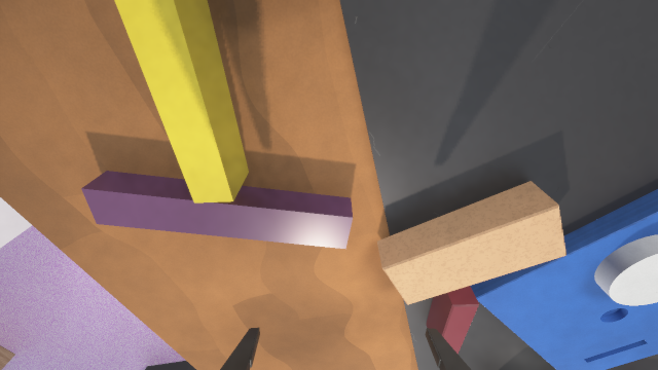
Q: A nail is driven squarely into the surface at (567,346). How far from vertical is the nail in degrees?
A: 0 degrees
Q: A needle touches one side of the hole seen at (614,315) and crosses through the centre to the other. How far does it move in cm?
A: 1.5 centimeters
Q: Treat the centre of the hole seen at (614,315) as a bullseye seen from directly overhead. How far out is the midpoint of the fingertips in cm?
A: 17.5 centimeters
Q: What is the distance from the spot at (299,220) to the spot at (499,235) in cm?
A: 8.9 centimeters
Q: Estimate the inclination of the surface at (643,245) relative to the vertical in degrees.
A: 1 degree
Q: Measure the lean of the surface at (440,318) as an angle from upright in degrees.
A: 0 degrees
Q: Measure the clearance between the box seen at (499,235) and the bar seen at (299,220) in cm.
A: 1.9 centimeters
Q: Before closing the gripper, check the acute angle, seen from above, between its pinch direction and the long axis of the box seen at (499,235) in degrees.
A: 31 degrees
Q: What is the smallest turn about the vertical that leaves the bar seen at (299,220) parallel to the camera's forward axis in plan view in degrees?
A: 84 degrees
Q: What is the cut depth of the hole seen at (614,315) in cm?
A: 0.5 centimeters
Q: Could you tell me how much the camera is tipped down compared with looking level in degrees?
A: 58 degrees
